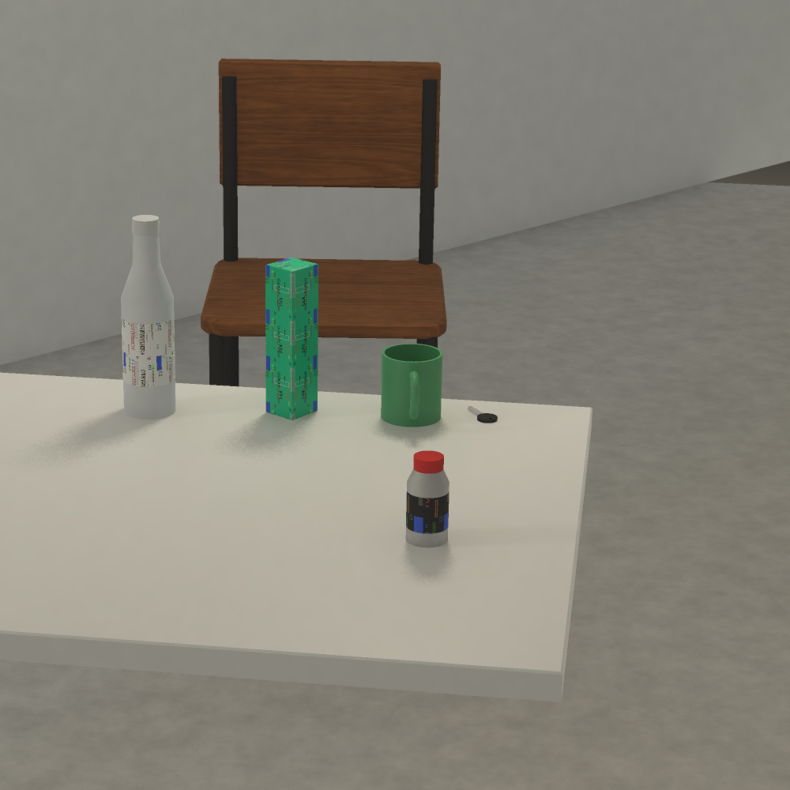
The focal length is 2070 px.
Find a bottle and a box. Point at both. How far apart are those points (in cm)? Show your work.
Bottle: pixel (148, 329), depth ~ 235.3 cm
Box: pixel (291, 337), depth ~ 236.1 cm
Gap in the image plane ~ 16.3 cm
Depth gap = 236.1 - 235.3 = 0.8 cm
Straight-line distance = sqrt(gap in the image plane**2 + depth gap**2) = sqrt(16.3**2 + 0.8**2) = 16.3 cm
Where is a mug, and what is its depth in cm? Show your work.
Pixel: (411, 385)
Edges: (382, 384), (441, 385)
Size in the image = sqrt((441 - 382)**2 + (385 - 384)**2) = 59 px
True size ~ 6.8 cm
Depth = focal length * true size / size in the image = 2070 * 6.8 / 59 = 238.6 cm
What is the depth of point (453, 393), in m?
4.71
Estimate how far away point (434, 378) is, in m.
2.37
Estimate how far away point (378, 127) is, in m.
3.96
